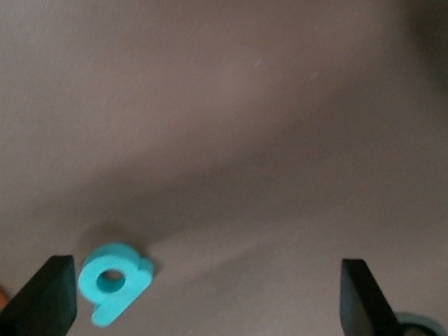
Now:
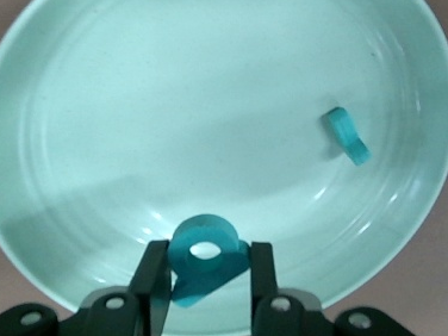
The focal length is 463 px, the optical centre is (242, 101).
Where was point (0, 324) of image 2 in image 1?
on the gripper
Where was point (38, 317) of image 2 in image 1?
on the gripper
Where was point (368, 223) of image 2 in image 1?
out of view
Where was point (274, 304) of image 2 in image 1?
on the gripper
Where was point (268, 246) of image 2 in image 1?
on the gripper
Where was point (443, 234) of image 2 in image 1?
out of view
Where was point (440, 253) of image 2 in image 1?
out of view
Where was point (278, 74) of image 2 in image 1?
out of view
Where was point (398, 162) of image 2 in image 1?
out of view
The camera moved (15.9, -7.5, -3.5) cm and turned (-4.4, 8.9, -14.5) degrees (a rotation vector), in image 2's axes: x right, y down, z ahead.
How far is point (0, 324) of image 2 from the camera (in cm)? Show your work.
In image 1: it moves with the camera, so can't triangulate
Estimated depth: about 10.8 cm
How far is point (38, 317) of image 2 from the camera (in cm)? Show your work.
In image 1: it moves with the camera, so can't triangulate
Estimated depth: about 11.0 cm
